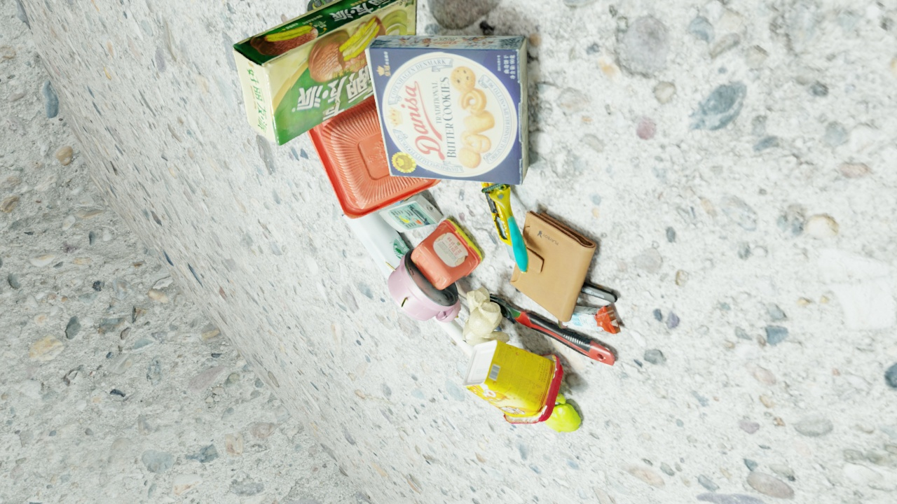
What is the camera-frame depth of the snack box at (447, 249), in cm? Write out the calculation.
Edge pixels: (465, 232), (423, 275)
Actual span across the view ≈ 9.6 cm
Apparent span = √((465 − 423)² + (275 − 232)²) = 60 px
Focal length ≈ 640 px
Depth = focal length × actual span / apparent span = 640 × 9.6 / 60 = 102.4 cm
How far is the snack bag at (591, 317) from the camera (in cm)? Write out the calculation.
Edge pixels: (563, 323), (619, 331)
Actual span across the view ≈ 8.0 cm
Apparent span = √((619 − 563)² + (331 − 323)²) = 57 px
Depth = focal length × actual span / apparent span = 640 × 8.0 / 57 = 89.8 cm
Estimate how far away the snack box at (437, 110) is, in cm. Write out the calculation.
Edge pixels: (377, 110), (528, 110)
Actual span across the view ≈ 18.3 cm
Apparent span = 528 − 377 = 151 px
Depth = focal length × actual span / apparent span = 640 × 18.3 / 151 = 77.6 cm
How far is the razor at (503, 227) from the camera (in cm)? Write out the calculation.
Edge pixels: (493, 183), (526, 271)
Actual span across the view ≈ 12.6 cm
Apparent span = √((526 − 493)² + (271 − 183)²) = 94 px
Depth = focal length × actual span / apparent span = 640 × 12.6 / 94 = 85.8 cm
